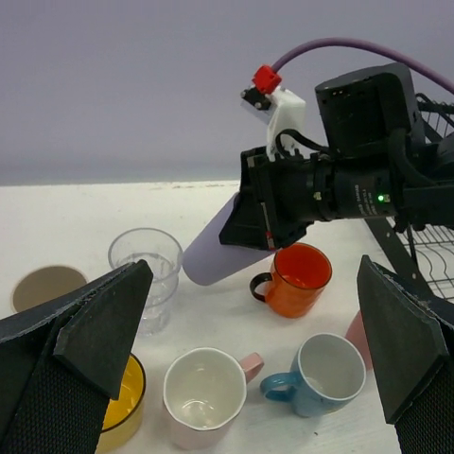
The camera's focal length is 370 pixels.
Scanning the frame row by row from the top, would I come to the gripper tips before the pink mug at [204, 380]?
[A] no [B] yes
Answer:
B
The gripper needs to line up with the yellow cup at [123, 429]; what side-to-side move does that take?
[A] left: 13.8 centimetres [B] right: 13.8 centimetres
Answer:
A
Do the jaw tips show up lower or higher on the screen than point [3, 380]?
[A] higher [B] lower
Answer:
A
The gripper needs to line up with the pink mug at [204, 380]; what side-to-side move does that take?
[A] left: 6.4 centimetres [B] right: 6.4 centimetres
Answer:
A
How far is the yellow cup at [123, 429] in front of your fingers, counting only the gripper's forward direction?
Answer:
1.5 centimetres
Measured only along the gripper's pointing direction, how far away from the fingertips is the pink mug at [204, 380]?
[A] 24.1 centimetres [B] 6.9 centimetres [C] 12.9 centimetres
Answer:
B
